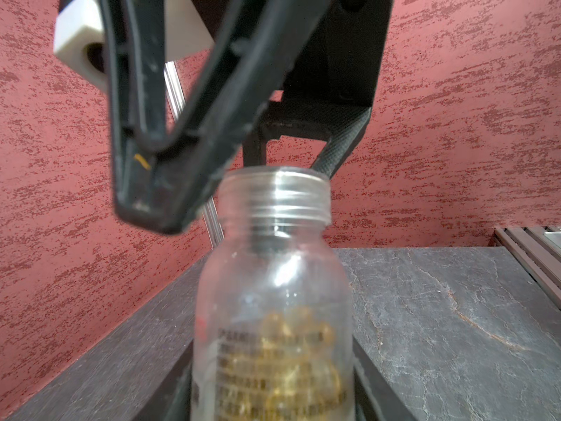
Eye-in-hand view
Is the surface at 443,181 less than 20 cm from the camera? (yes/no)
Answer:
No.
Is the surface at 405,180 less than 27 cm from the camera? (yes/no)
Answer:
No.
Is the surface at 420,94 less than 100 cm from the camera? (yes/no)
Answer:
Yes.
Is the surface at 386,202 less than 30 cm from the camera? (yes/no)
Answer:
No.
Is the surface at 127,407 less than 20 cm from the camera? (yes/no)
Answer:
No.
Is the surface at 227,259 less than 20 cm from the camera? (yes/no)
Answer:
Yes.
